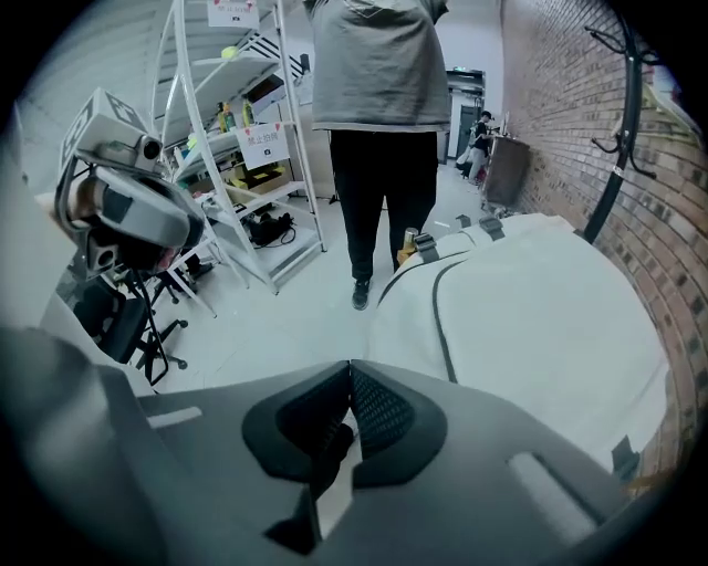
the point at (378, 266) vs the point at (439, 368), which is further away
point at (378, 266)
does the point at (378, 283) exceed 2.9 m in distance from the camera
No.
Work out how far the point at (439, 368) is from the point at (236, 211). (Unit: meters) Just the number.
1.072
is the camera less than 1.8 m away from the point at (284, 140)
Yes.
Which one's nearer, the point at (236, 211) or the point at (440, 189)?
point at (236, 211)
